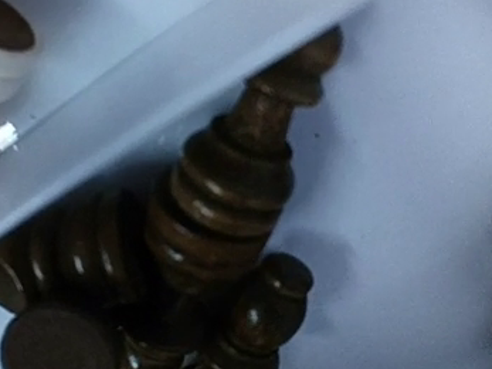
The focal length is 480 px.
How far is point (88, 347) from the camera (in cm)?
5.6
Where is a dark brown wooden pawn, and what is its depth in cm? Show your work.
Pixel: (214, 210)
Edges: (200, 131), (292, 176)
Span in pixels = sqrt((292 - 200)**2 + (176 - 131)**2) = 102 px
Physical span ~ 1.2 cm
Depth = focal length * physical span / span in pixels = 480 * 1.2 / 102 = 5.6 cm
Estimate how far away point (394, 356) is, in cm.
8.9
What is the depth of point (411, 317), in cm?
8.3
